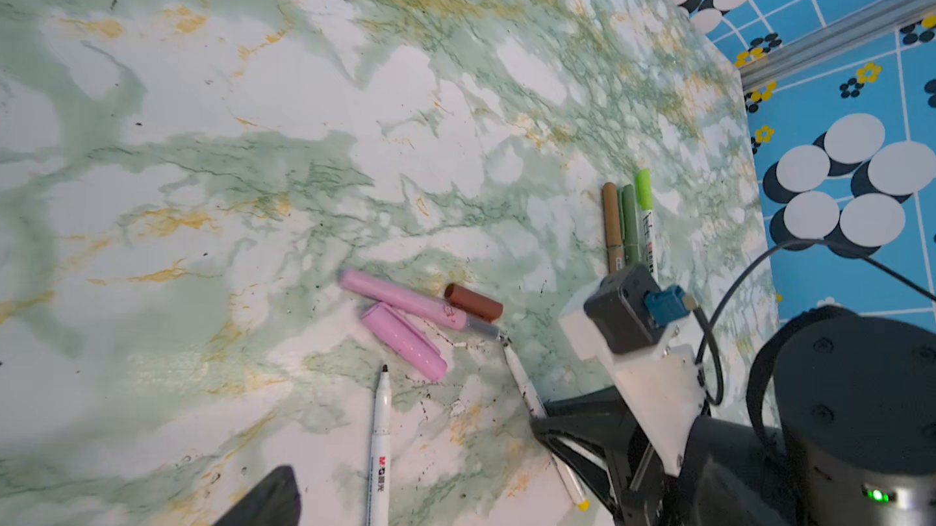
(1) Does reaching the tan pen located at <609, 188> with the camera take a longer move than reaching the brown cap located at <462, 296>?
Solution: yes
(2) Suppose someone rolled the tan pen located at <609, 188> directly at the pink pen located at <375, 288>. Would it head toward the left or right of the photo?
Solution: left
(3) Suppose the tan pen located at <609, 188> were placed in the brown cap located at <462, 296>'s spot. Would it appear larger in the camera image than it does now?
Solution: yes
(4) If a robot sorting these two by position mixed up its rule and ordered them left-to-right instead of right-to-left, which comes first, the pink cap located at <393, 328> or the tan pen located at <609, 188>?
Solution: the pink cap
